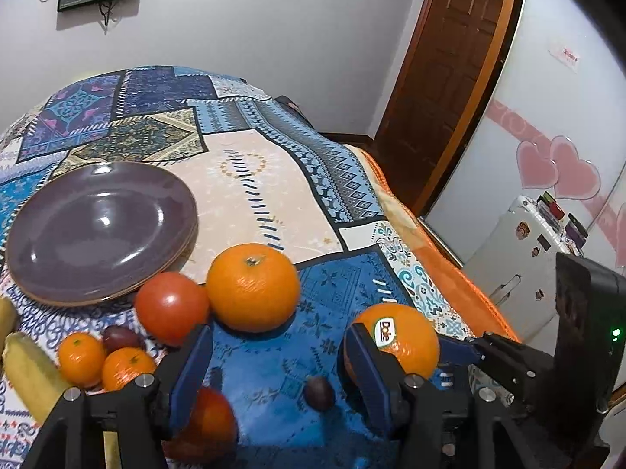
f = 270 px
Q: If the screen darkens row by row starting at the bottom, which of the big mandarin at pixel (254, 286) or the red-orange fruit at pixel (211, 422) goes dark first?
A: The red-orange fruit
Q: A horizontal line sweeps down the photo from the top edge. Which of the red-orange fruit at pixel (211, 422) or the tomato at pixel (172, 306) does it touch first?
A: The tomato
